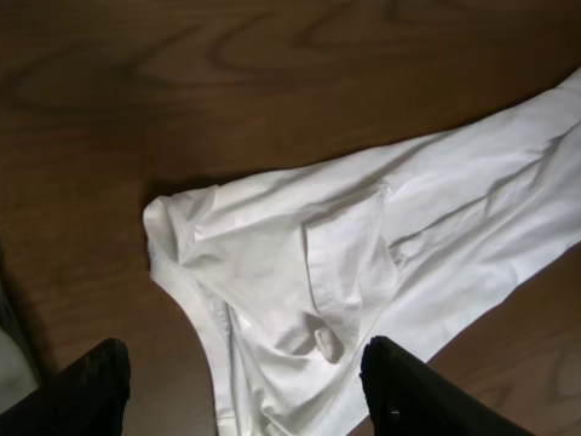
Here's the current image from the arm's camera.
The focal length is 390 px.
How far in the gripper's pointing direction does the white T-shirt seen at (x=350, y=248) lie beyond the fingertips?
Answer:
10.2 inches.
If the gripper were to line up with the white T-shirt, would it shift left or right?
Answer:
Right.
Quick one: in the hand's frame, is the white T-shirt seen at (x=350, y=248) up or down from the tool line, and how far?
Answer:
Down by 4.8 inches.
